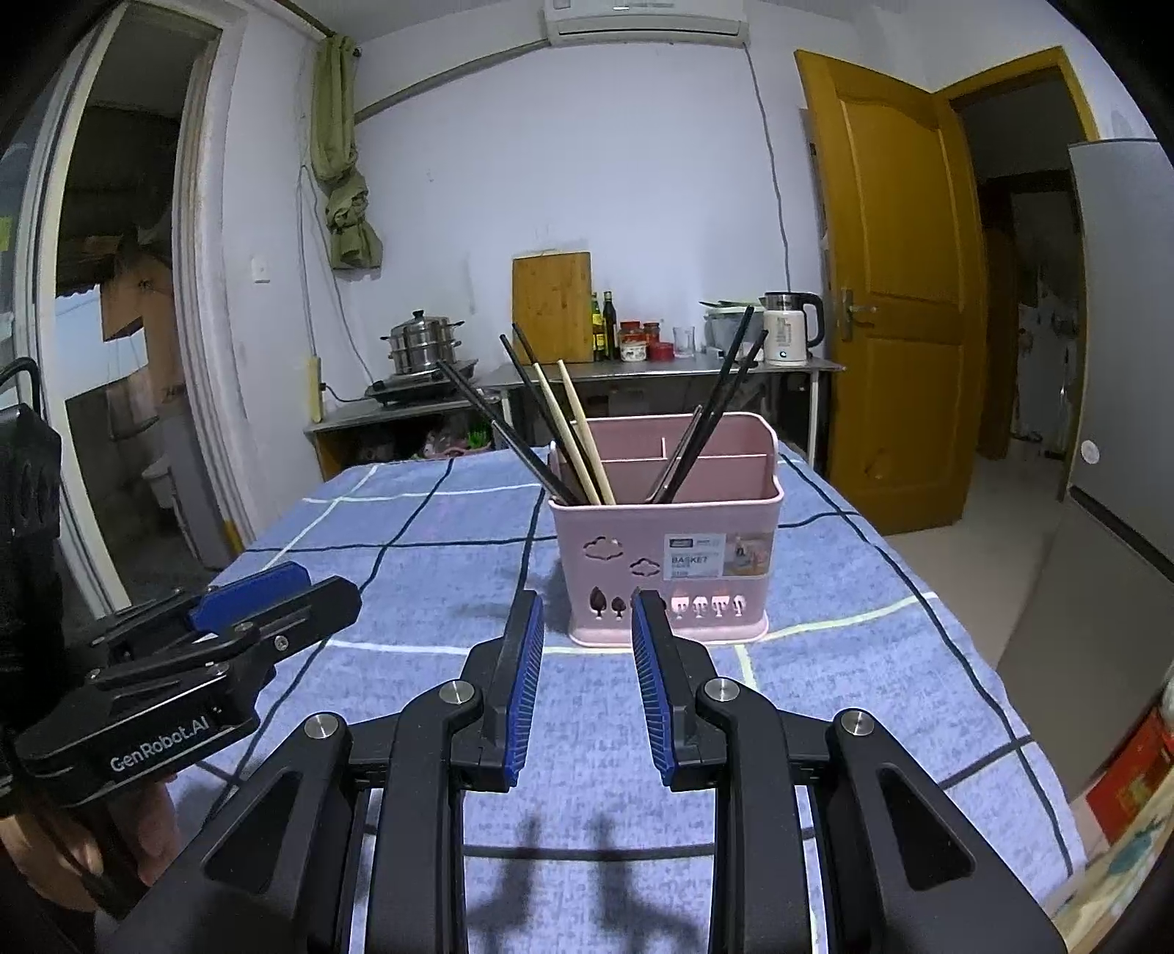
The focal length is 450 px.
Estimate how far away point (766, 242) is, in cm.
150.1
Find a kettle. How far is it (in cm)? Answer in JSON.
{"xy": [784, 319], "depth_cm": 121.1}
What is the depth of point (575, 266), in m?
1.555
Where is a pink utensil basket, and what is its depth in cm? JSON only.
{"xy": [703, 548], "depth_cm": 27.1}
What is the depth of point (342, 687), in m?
0.277
